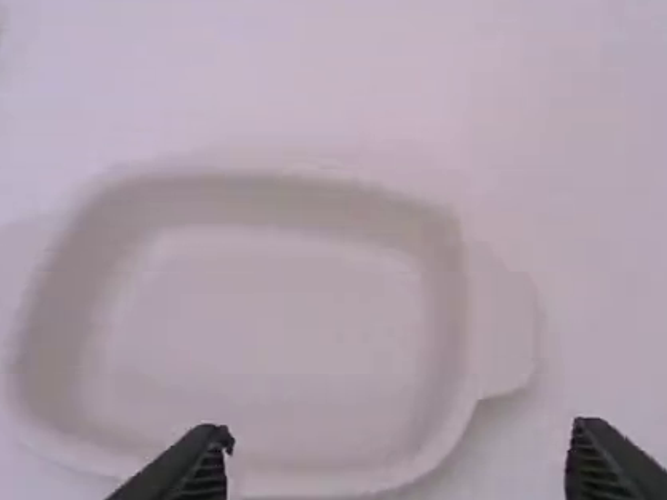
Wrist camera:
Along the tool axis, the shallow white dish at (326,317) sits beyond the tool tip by 18 centimetres.
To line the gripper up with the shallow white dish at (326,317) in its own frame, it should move 4 centimetres to the left and 9 centimetres down.
